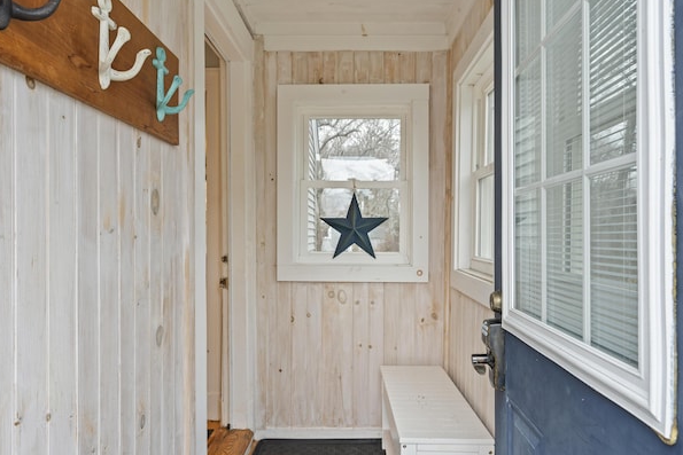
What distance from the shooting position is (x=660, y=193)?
0.45m

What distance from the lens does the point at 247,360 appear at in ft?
7.14

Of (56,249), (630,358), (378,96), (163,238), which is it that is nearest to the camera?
(630,358)

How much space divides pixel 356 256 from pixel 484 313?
84 cm

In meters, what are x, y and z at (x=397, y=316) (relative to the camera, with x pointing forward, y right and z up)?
(2.32, 0.32, -0.52)

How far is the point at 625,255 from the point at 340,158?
191 centimetres

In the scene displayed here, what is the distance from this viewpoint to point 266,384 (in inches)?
91.7

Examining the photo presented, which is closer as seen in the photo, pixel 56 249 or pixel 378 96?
pixel 56 249

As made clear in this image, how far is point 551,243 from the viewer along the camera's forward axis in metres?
0.74

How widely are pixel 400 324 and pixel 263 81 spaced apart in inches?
62.6

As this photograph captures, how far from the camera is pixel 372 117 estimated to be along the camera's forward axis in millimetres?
2343

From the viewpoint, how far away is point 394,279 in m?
2.30

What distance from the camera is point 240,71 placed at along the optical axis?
2.15 m

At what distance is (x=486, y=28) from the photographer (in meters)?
1.63

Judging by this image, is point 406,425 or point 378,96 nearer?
point 406,425

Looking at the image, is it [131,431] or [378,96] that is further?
[378,96]

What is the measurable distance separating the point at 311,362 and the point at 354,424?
43 centimetres

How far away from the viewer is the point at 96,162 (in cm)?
81

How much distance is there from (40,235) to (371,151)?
187 centimetres

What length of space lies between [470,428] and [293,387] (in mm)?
1096

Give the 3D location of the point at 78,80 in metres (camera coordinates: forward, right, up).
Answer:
(0.73, -0.47, 0.26)

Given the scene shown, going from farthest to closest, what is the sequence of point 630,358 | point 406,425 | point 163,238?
point 406,425
point 163,238
point 630,358

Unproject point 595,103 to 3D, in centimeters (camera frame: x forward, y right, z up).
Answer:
(61, 38, 19)
